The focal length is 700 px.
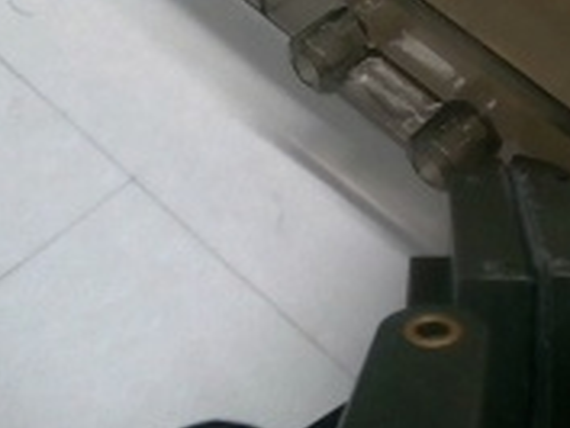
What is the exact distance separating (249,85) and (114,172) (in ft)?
0.091

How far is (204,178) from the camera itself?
12.3 cm

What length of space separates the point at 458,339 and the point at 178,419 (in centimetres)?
5.5

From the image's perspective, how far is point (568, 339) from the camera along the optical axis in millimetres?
68

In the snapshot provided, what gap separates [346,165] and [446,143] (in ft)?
0.099

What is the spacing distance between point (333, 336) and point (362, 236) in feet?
0.057

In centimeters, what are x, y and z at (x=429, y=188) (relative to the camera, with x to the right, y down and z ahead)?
(2.4, -0.4, 11.6)

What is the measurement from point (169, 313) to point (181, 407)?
1.4 centimetres

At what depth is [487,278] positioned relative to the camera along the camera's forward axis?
0.070 m

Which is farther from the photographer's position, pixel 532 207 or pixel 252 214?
pixel 252 214

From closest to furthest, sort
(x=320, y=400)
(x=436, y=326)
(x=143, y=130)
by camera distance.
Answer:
(x=436, y=326) → (x=320, y=400) → (x=143, y=130)

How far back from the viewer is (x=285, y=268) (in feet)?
0.378

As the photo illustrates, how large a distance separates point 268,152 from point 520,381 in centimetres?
6.7

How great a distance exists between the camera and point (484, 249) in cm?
7.5

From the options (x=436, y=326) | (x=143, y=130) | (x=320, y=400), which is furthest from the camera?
(x=143, y=130)

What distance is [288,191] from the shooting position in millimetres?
122

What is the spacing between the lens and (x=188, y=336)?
0.365 ft

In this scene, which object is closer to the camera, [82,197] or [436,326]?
[436,326]

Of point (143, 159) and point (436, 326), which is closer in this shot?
point (436, 326)

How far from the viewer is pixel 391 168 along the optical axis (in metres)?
0.122

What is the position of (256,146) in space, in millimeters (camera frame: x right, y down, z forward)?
(-4, -12, 126)

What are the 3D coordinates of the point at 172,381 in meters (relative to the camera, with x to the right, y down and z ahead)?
(-0.015, 0.024, 0.108)

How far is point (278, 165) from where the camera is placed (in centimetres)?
12.4
